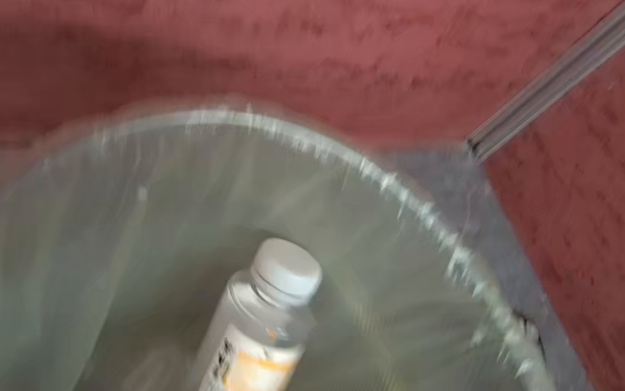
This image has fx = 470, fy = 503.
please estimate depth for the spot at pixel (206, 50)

43.4 cm

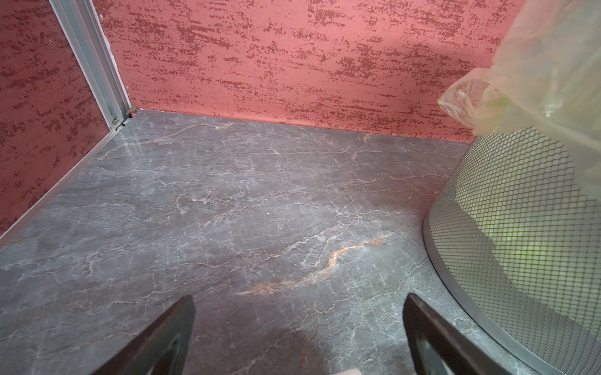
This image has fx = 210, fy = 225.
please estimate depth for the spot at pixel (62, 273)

18.0 cm

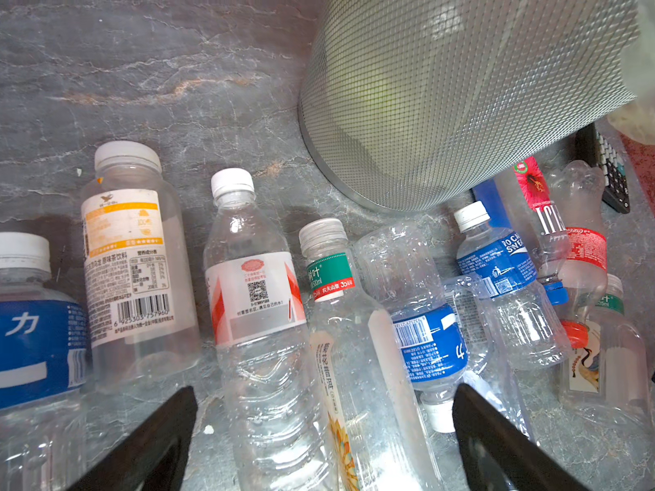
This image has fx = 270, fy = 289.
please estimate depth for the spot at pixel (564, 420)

31.8 cm

